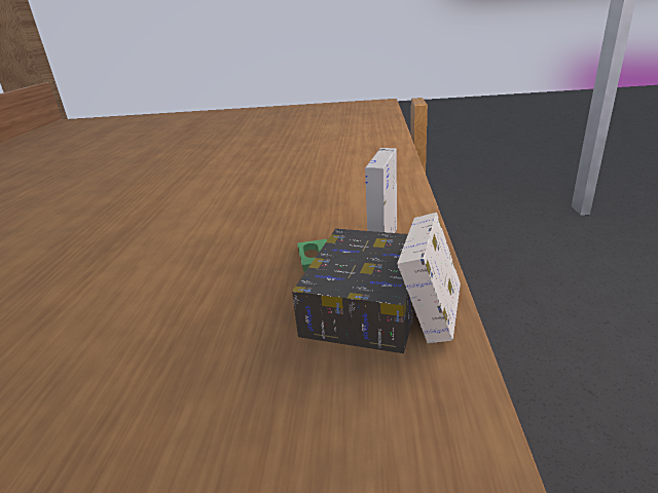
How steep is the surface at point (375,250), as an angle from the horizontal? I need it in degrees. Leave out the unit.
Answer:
0
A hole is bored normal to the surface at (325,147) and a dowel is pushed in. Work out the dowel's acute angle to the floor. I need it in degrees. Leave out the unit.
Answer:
90
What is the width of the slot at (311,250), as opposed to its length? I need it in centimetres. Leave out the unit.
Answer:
2.0
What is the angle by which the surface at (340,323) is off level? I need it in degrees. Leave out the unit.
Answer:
90
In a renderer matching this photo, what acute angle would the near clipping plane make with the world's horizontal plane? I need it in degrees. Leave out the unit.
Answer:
62
